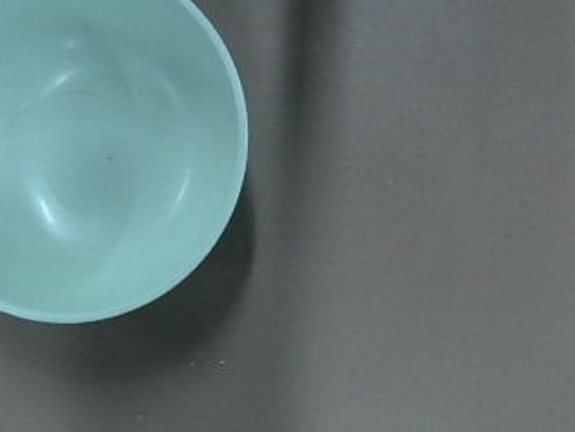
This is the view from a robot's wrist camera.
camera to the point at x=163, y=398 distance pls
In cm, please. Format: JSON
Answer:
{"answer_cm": 35.1}
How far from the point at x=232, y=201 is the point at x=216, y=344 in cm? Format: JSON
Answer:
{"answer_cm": 8.0}
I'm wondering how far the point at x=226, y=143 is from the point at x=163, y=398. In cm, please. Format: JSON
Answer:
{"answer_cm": 11.6}
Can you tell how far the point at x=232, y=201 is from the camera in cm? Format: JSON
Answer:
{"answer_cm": 30.0}
